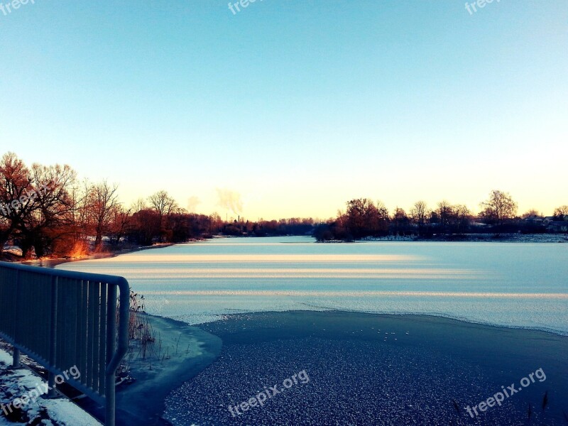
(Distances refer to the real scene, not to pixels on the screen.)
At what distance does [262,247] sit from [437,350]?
4128 centimetres

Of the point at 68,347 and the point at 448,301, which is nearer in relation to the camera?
the point at 68,347

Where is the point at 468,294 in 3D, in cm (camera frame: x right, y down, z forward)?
(541, 238, 1165)

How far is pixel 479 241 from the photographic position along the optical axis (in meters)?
61.5

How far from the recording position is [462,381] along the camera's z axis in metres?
4.98

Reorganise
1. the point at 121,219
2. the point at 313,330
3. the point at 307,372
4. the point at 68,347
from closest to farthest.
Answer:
the point at 68,347 → the point at 307,372 → the point at 313,330 → the point at 121,219

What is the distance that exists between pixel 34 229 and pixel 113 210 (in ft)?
54.5

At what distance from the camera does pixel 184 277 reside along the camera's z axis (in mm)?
16141

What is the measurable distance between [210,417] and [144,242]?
56572 mm

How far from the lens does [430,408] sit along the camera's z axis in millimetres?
4207

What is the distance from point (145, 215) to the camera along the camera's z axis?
5728 centimetres

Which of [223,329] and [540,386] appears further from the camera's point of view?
[223,329]

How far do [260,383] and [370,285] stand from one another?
941 centimetres

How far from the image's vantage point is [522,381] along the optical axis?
16.5 feet

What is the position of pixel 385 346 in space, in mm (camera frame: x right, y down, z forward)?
(1674, 2202, 6582)

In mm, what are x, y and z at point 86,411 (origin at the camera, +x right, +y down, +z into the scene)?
(-1893, 1900, 3809)

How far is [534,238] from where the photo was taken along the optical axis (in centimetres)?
6194

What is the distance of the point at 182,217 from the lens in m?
71.4

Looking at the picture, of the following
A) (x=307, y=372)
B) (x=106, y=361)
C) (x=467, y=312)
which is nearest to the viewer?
(x=106, y=361)

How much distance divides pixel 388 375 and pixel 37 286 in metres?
4.23

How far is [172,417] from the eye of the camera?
161 inches

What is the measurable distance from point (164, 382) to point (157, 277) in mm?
11893

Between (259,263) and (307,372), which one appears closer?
(307,372)
